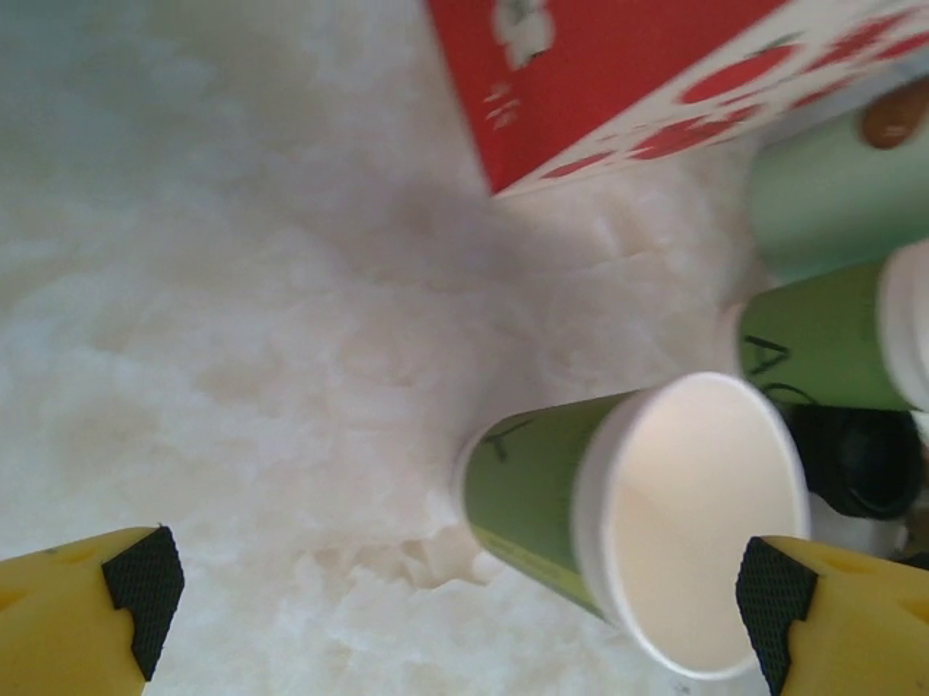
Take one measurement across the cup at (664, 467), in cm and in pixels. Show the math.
Actual size ≈ 8.2 cm
Edge pixels: (578, 603), (724, 376)
Size in the image = √((724 − 578)² + (603 − 376)²) = 270 px
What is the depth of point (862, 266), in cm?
28.0
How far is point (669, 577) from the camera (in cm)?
19.6
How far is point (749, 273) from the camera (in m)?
0.365
